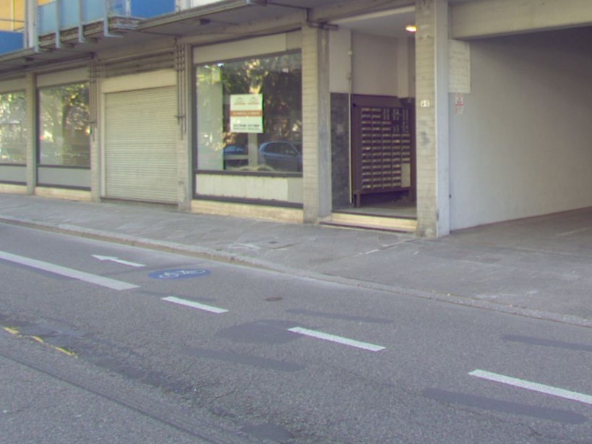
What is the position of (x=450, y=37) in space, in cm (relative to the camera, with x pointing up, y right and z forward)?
(264, 228, 1025)

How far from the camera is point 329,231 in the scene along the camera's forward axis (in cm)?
1147

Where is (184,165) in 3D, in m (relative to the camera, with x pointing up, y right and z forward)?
(1.14, -2.24, 15.21)

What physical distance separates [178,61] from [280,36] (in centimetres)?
320

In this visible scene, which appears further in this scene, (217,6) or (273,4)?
(217,6)

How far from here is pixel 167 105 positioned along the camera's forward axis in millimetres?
15713

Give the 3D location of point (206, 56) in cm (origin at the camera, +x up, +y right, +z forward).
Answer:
(321, -177, 1451)

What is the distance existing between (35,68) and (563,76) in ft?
48.1

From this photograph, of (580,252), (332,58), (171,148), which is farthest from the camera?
(171,148)

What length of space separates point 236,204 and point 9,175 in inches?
449

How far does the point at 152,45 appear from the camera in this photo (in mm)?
15848

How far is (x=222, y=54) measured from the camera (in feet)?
46.0

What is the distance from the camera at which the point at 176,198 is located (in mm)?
15763

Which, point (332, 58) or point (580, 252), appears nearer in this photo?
point (580, 252)

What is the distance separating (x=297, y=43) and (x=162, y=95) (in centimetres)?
453

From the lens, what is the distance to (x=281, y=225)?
12561mm

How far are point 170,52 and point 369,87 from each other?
4.62 metres

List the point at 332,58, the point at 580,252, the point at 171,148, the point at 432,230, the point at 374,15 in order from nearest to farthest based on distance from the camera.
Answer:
the point at 580,252, the point at 432,230, the point at 374,15, the point at 332,58, the point at 171,148

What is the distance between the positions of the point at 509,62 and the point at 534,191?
2235mm

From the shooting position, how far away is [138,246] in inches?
464

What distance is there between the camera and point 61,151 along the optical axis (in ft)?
71.4

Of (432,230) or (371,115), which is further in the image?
(371,115)

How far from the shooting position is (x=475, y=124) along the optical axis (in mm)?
10761
